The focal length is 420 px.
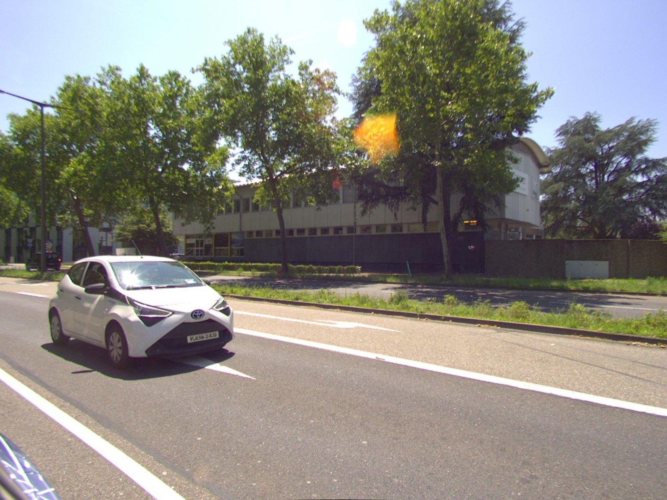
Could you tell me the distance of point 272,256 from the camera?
41.8 m

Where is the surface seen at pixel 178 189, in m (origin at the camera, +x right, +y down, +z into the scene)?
(-12.05, -4.58, 32.52)

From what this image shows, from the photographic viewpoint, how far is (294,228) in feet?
129

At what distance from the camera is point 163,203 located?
31412 millimetres

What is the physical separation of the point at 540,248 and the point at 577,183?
2739 cm

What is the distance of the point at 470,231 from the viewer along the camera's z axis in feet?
95.3

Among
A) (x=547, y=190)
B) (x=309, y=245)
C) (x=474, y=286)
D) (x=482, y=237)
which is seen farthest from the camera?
(x=547, y=190)

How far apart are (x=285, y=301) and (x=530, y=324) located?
22.3ft

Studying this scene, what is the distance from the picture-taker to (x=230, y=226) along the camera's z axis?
45368 mm

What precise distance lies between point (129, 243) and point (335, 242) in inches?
1302

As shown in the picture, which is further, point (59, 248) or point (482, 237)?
point (59, 248)

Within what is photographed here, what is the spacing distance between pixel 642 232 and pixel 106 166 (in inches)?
1855

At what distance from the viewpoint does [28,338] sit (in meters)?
7.58

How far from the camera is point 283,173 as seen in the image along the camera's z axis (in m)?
26.1

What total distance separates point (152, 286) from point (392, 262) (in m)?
27.6

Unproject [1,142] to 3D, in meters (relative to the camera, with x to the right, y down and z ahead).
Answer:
(-28.85, -9.09, 36.65)

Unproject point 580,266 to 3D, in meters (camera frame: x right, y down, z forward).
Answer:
(15.47, 1.01, 25.74)

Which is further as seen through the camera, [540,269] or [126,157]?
[126,157]

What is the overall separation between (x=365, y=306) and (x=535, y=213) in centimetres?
2652

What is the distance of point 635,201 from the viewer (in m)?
44.0

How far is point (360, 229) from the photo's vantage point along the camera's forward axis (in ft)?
115

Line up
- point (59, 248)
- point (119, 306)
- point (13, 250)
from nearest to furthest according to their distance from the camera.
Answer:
point (119, 306), point (59, 248), point (13, 250)

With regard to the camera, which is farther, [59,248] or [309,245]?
[59,248]
